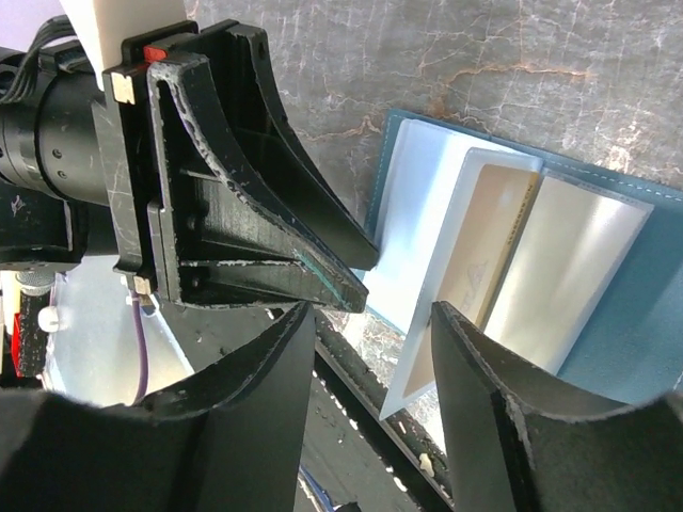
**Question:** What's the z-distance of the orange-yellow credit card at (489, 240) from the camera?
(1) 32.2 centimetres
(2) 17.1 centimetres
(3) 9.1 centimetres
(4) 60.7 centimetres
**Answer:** (2)

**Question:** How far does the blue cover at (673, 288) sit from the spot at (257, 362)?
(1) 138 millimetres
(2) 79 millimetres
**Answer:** (1)

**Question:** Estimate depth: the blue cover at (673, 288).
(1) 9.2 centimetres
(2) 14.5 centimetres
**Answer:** (2)

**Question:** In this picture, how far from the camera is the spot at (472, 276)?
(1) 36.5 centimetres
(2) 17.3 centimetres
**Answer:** (2)

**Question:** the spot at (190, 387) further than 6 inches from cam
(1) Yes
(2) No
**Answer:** (2)

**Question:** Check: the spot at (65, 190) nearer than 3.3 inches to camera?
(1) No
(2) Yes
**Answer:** (1)

